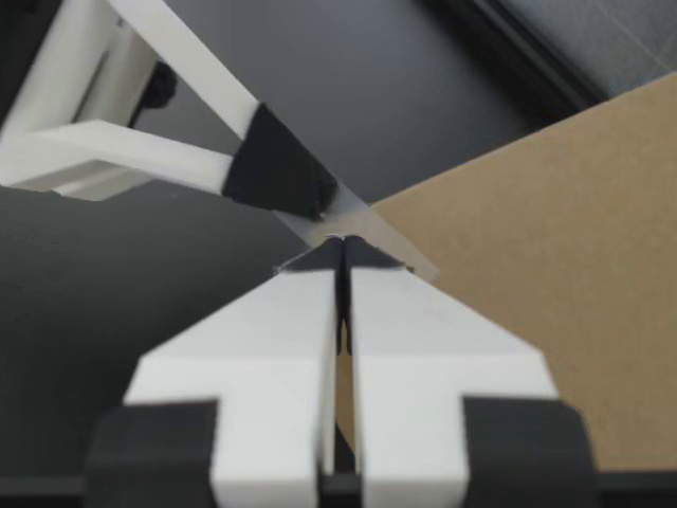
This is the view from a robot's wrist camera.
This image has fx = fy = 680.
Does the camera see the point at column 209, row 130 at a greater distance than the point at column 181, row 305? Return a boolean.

True

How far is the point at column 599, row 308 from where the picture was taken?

That's 0.189 m.

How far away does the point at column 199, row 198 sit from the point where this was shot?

0.343 m from the camera.

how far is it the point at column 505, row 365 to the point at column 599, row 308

Approximately 0.136 m.

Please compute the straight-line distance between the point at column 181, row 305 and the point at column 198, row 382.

0.253 m

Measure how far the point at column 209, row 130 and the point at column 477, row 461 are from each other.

approx 0.333 m

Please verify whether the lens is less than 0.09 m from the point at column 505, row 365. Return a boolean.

True

